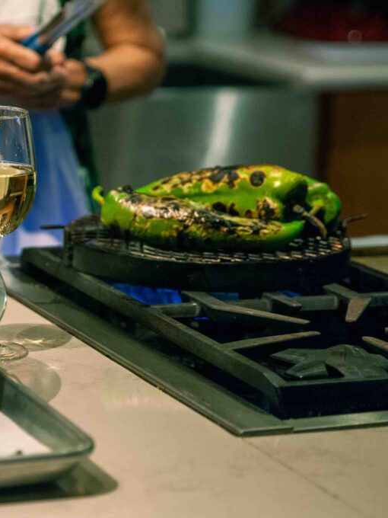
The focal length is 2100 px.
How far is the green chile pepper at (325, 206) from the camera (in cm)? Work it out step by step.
Endpoints: (306, 179), (341, 211)
True size: about 4.6 cm
Size in pixels = sqrt((341 - 306)^2 + (211 - 179)^2) = 47 px
Depth = focal length * true size / size in pixels = 2100 * 4.6 / 47 = 205.5 cm
